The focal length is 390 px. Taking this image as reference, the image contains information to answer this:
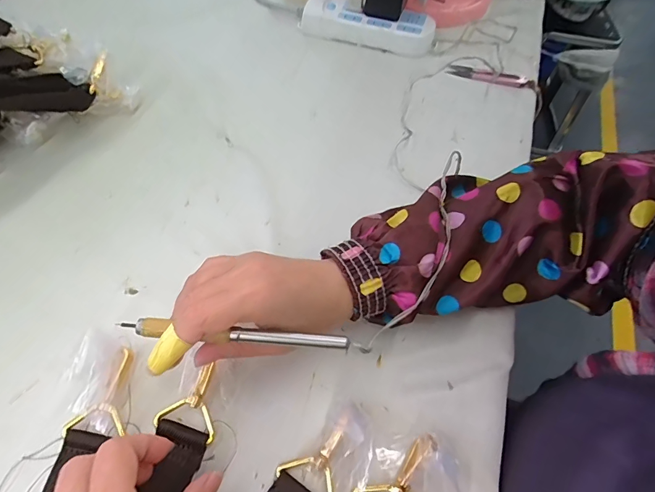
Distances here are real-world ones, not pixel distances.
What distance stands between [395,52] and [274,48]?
0.172m

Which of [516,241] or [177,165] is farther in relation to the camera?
[177,165]

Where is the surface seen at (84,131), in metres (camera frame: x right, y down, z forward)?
(-0.262, -0.124, 0.422)

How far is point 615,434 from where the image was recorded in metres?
0.218

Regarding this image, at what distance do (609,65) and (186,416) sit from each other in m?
1.518

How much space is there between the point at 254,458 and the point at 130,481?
0.087 meters

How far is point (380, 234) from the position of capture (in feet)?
0.935

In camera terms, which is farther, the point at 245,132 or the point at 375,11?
the point at 375,11

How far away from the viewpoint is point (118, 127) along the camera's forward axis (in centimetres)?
43.3

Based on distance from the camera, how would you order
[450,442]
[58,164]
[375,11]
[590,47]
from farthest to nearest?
[590,47] > [375,11] > [58,164] > [450,442]

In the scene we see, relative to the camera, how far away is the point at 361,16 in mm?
554

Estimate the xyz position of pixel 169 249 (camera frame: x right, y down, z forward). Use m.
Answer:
(-0.139, 0.003, 0.346)

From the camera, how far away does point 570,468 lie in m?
0.225

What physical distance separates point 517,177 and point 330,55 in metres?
0.357

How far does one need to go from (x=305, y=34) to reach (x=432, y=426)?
21.03 inches

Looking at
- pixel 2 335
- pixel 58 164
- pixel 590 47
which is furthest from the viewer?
pixel 590 47

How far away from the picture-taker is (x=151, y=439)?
233 millimetres

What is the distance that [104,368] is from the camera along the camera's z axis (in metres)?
0.262

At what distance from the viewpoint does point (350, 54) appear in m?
0.561

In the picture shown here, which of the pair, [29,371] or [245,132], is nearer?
[29,371]

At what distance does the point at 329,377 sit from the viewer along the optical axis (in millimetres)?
294

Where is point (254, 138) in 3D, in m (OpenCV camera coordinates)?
(-0.081, -0.119, 0.436)

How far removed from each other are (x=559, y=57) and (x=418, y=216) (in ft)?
4.383
